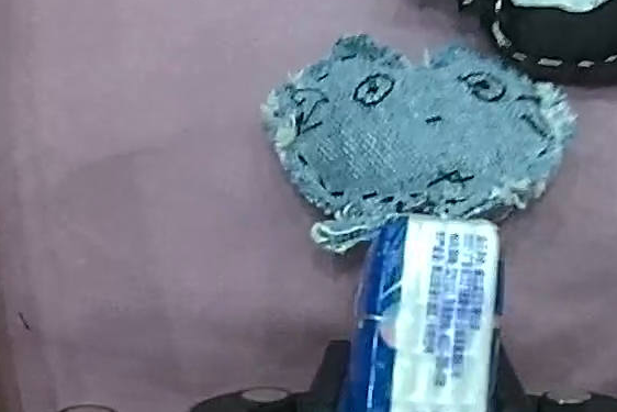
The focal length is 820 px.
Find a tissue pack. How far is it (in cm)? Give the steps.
Position in the image: (428, 398)
Opposite edges: (344, 399), (494, 399)
Apparent size = 494 - 344 = 150 px
Real size: about 2.0 cm
Distance = focal length * real size / apparent size = 820 * 2.0 / 150 = 10.9 cm
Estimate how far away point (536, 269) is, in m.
0.182
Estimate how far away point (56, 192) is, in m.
0.178
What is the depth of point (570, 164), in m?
0.190
